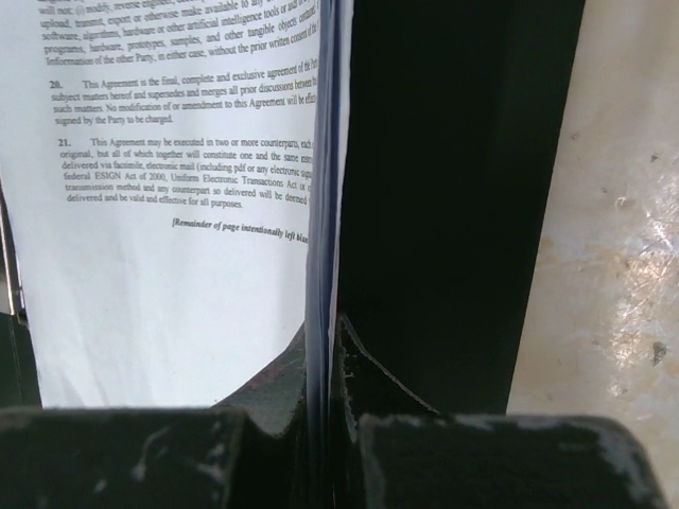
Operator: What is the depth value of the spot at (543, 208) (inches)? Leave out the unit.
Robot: 5.0
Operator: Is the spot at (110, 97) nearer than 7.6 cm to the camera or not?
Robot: no
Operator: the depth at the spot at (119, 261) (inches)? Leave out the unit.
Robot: 7.7
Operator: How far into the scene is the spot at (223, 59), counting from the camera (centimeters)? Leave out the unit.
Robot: 15.0
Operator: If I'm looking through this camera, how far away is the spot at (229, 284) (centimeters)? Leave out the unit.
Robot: 17.5
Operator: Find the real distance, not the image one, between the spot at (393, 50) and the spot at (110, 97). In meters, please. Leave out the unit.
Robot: 0.106
